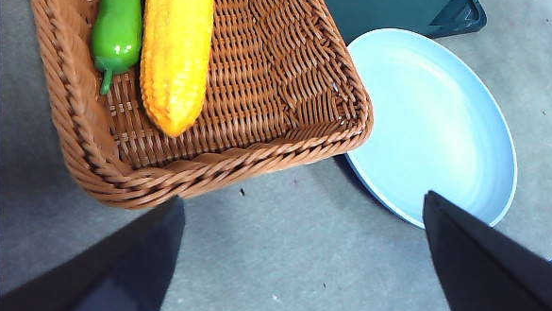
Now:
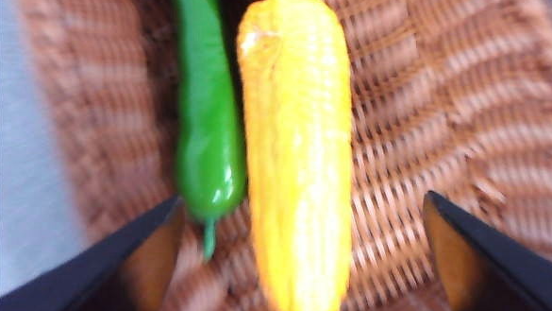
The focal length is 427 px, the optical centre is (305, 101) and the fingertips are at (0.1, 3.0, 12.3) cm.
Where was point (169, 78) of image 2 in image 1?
[88, 1]
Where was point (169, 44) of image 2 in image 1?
out of view
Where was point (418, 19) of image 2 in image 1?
[254, 9]
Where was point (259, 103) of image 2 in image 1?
[158, 1]
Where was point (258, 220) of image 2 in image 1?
[148, 60]
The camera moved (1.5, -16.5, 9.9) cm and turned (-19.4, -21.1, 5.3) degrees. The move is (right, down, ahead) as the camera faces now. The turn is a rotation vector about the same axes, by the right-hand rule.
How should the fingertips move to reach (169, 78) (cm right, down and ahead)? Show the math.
In image 1: (88, 1)
Lens distortion: small
Corrected for the turn = (88, 1) rotated by (19.4, 21.1, -5.3) degrees = (232, -134)
Shift in y = -134 - 78 = -212 px
Pixels from centre = -134 - 101 = -235 px
Depth = (focal length · move down - pixels from centre · move ahead) / shift = (427 · (-16.5) - (-235) · 9.9) / (-212) = (-7045.5 - (-2326.5)) / (-212) = -4719 / (-212) = 22.3 cm
Right of the camera = (x - centre x) · depth / focal length = (169 - 305) · 22.3 / 427 = -7.1 cm
Down from the camera = (y - centre y) · depth / focal length = (78 - 101) · 22.3 / 427 = -1.2 cm
From the fingertips = (right, down, depth) - fingertips = (-7.1, -1.2, 22.3) - (0.1, 3.0, 12.3) = (-7.2, -4.2, 10.0) cm
Between the fingers? no
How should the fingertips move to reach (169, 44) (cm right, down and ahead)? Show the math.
In image 1: out of view, so can't triangulate
Depth by eye ≈ 22.0 cm
Right of the camera = (x - centre x) · depth / focal length = (169 - 305) · 22.0 / 427 = -7.0 cm
Down from the camera = (y - centre y) · depth / focal length = (44 - 101) · 22.0 / 427 = -2.9 cm
From the fingertips = (right, down, depth) - fingertips = (-7.0, -2.9, 22.0) - (0.1, 3.0, 12.3) = (-7.1, -5.9, 9.7) cm
Between the fingers? no
